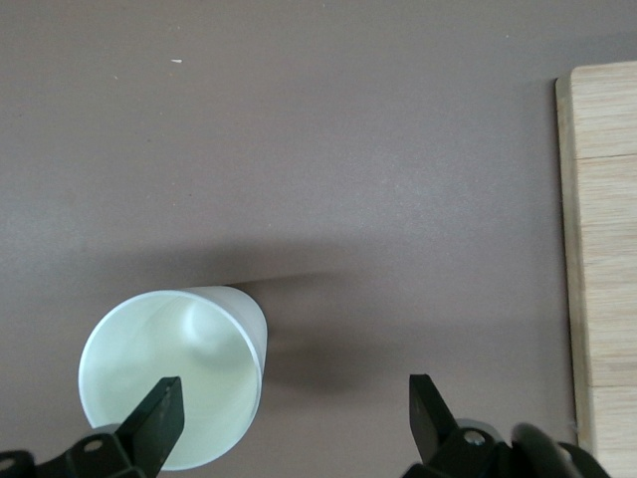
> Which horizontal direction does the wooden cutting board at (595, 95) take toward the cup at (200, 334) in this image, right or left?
left
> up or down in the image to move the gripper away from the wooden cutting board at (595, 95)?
down
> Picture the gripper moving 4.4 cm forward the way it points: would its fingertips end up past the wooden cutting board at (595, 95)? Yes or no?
No.
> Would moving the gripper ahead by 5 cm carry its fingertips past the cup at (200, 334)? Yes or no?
No.
